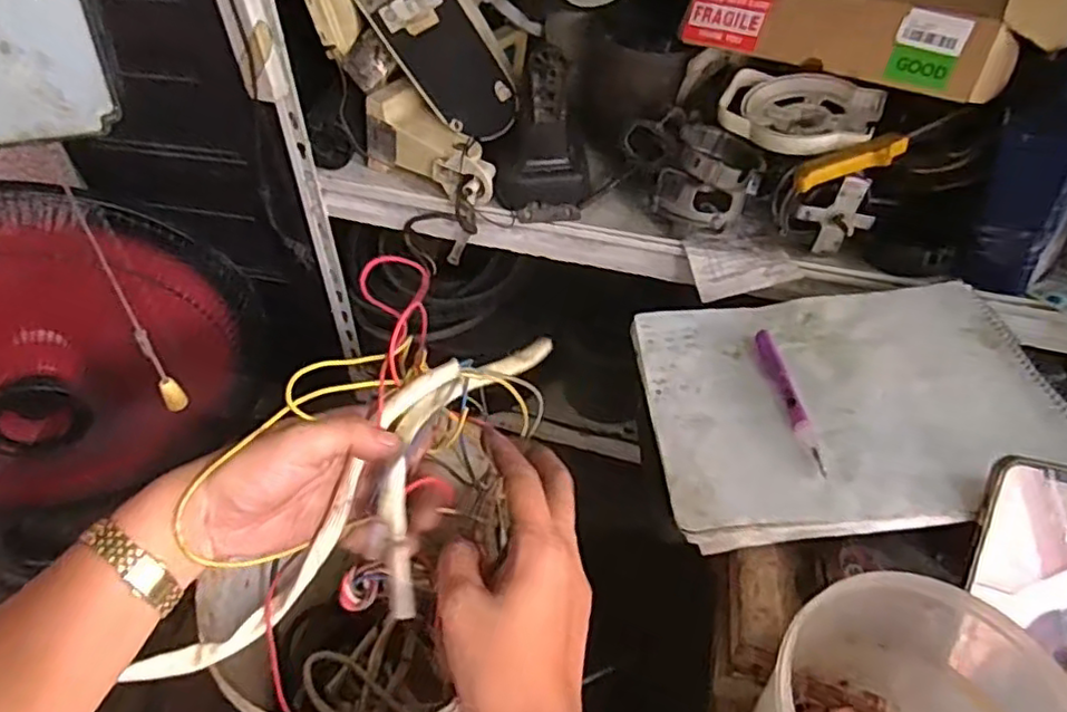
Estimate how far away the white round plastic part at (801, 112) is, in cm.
69.8
